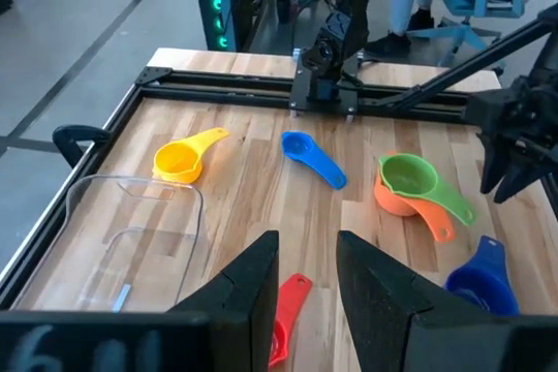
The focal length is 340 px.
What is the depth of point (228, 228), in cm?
49.2
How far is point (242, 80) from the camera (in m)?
0.691
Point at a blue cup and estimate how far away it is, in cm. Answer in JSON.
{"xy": [477, 282], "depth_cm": 40.2}
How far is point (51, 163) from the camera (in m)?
1.769
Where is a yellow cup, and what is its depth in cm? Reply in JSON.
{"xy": [179, 166], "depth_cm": 54.1}
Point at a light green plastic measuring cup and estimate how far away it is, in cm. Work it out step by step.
Position in the image: (410, 177)
Edge pixels: (379, 162), (467, 201)
Span in the image = sqrt((467 - 379)**2 + (201 - 162)**2) = 96 px
Real span ~ 12.9 cm
Distance = focal length * real span / span in the image = 340 * 12.9 / 96 = 45.7 cm
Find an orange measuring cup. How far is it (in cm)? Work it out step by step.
Position in the image: (404, 207)
Edge pixels: (374, 185), (454, 233)
Span in the image = sqrt((454 - 374)**2 + (233 - 185)**2) = 93 px
Real span ~ 12.5 cm
Distance = focal length * real span / span in the image = 340 * 12.5 / 93 = 45.7 cm
